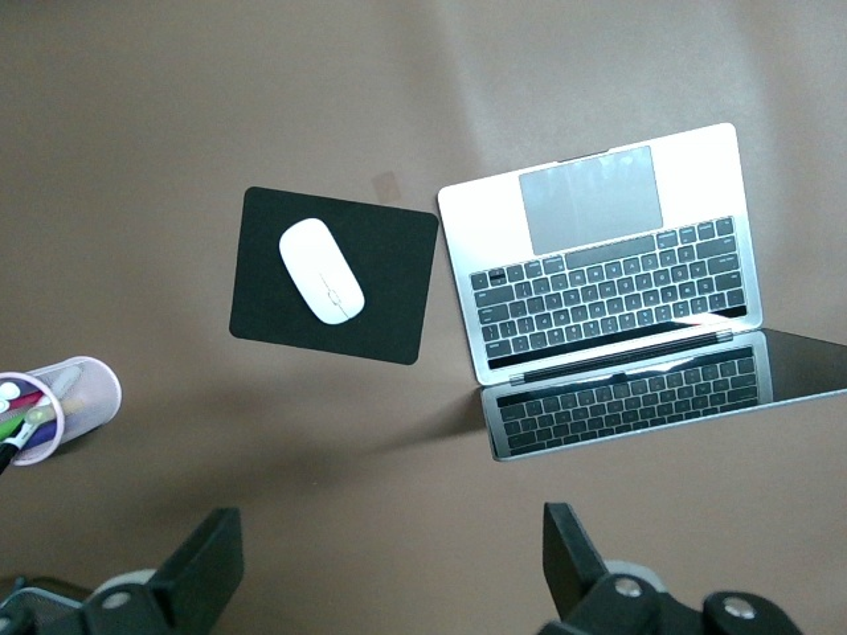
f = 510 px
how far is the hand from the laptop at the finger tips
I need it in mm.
424 mm
